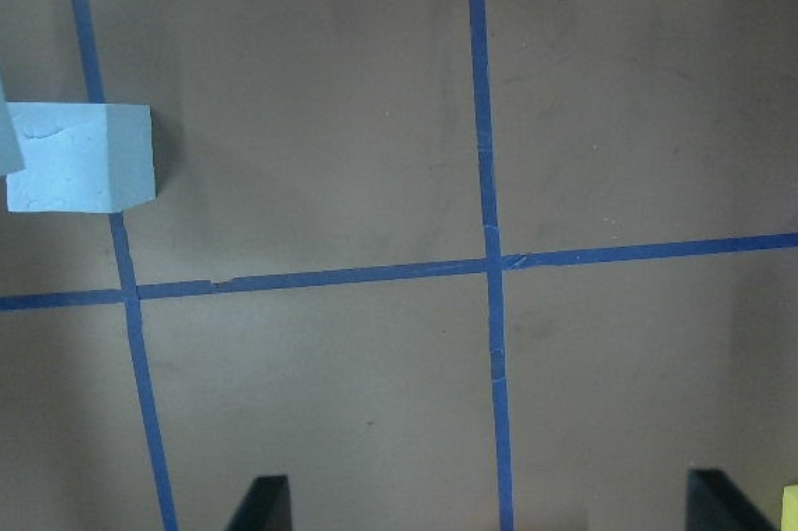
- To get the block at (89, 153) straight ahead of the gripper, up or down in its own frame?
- up
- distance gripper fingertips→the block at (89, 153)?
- 303 millimetres
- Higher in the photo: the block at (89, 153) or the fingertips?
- the block at (89, 153)
